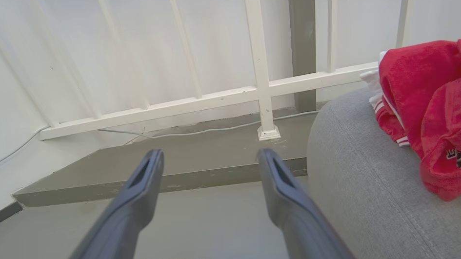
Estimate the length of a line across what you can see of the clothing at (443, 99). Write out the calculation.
Actual size ≈ 15.4 cm
Edge pixels: (443, 40), (443, 199)
Size in the image = 199 - 40 = 159 px
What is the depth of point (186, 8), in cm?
87.9
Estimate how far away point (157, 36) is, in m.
0.95
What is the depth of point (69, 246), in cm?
73.5
